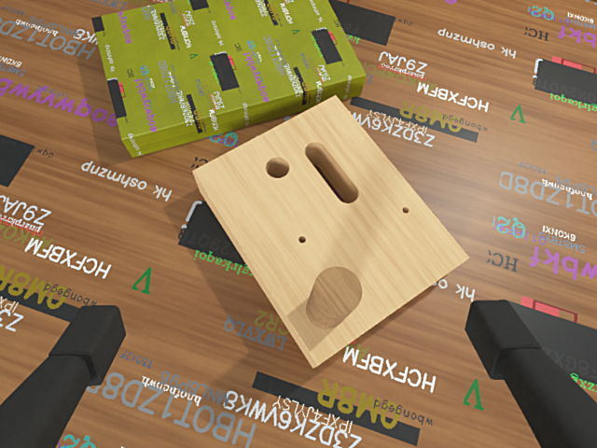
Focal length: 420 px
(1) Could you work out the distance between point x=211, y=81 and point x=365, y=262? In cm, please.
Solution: 18cm
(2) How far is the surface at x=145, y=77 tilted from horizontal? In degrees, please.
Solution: 0°
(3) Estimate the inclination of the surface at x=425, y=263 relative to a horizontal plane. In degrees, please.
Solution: 0°
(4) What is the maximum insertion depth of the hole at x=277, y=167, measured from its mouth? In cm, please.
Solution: 2cm
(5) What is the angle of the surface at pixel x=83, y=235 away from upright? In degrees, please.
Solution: 90°
